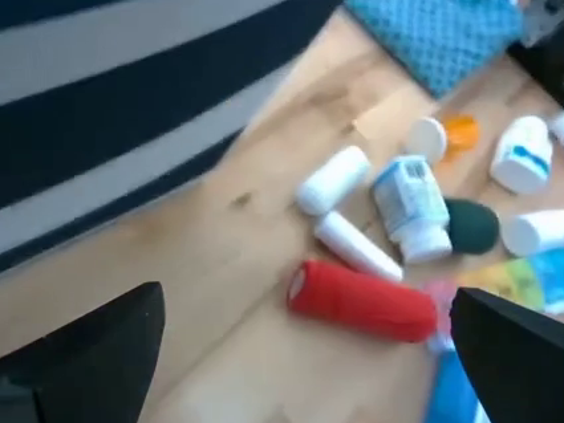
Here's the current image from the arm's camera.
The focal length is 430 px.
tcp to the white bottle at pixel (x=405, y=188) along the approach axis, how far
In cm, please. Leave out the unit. 24.3
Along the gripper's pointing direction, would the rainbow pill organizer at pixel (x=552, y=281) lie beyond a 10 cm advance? Yes
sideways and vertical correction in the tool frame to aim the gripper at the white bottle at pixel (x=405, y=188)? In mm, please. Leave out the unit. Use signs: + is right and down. [100, 35]
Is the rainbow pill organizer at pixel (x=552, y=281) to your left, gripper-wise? No
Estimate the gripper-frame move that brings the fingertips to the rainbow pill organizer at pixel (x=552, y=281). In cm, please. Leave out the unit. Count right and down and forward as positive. [24.0, 12.0, 24.3]
